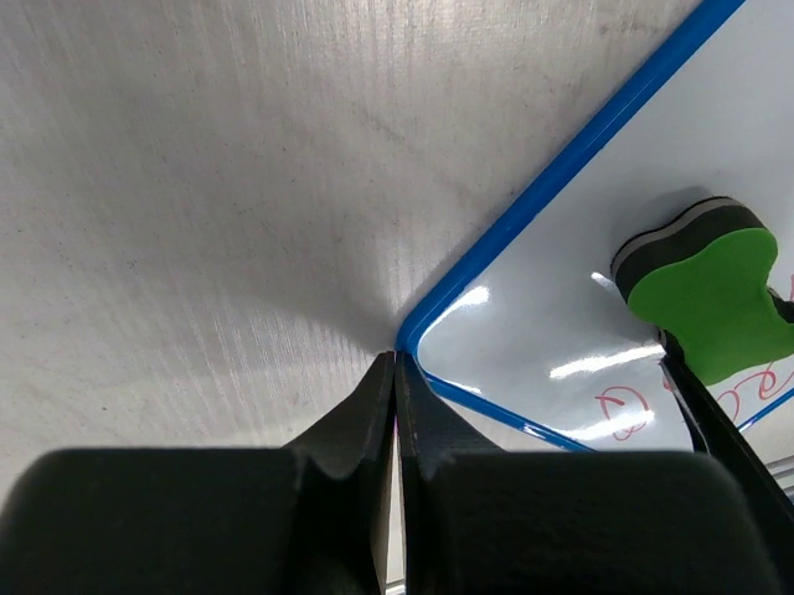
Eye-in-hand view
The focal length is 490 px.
To line up with the whiteboard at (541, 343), the gripper must shift right.
The left/right gap between the gripper fingers and the green eraser measures 8.9 centimetres to the right.
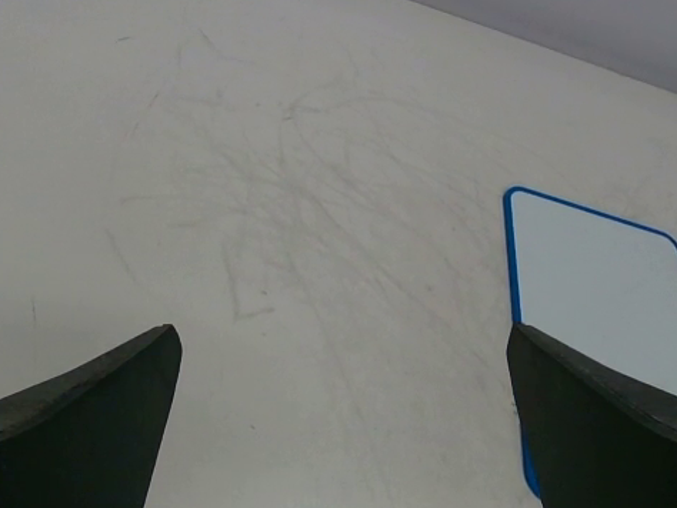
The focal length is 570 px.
To line up with the whiteboard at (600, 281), the gripper must shift right.
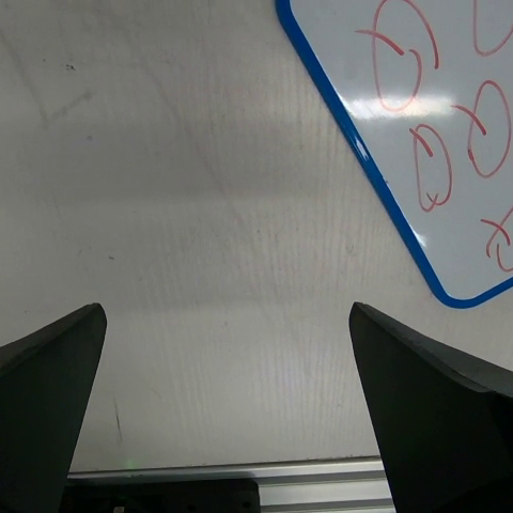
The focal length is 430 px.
To line up with the whiteboard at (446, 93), the gripper must shift right.
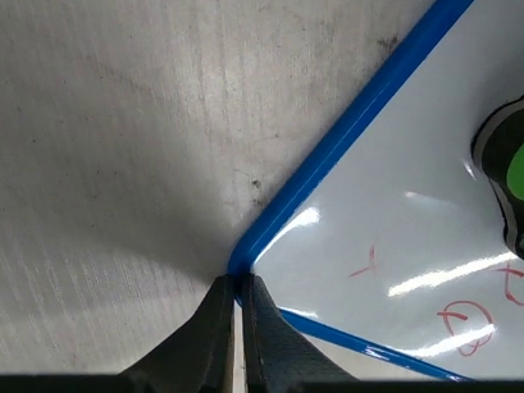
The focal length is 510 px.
To line up with the whiteboard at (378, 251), the gripper must shift right.
